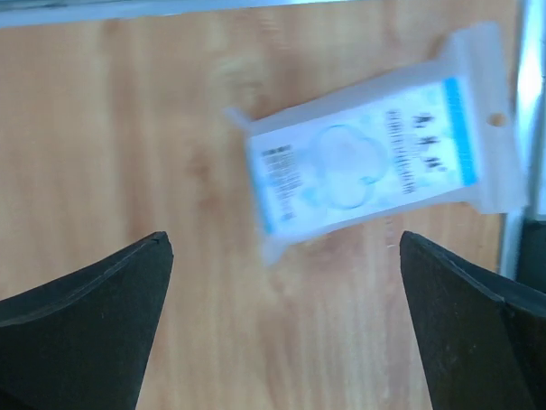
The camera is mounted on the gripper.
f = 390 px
Point (x=198, y=379) vs point (x=441, y=23), which is nearer the lens?
A. point (x=441, y=23)
B. point (x=198, y=379)
Answer: A.
Point (x=327, y=214) vs point (x=335, y=314), which is nearer the lens?
A. point (x=327, y=214)
B. point (x=335, y=314)
Answer: A.
Point (x=1, y=281) vs point (x=104, y=22), which is nearer the lens?
A. point (x=104, y=22)
B. point (x=1, y=281)
Answer: A.
Please tell me the depth of point (x=12, y=171) as seen from the camera.
A. 82.6 cm
B. 28.4 cm
C. 140.8 cm
D. 48.5 cm
Answer: B.
Distance between point (x=1, y=281) and point (x=441, y=23) please
A. 128.7 cm
B. 36.7 cm
C. 68.8 cm
D. 19.6 cm
Answer: B.
Tell me the distance between point (x=12, y=171) and point (x=335, y=314).
A. 25.8 cm
B. 16.4 cm
Answer: A.
Estimate the real-world distance between point (x=104, y=22) and point (x=327, y=214).
A. 18.9 cm
B. 9.2 cm
Answer: A.
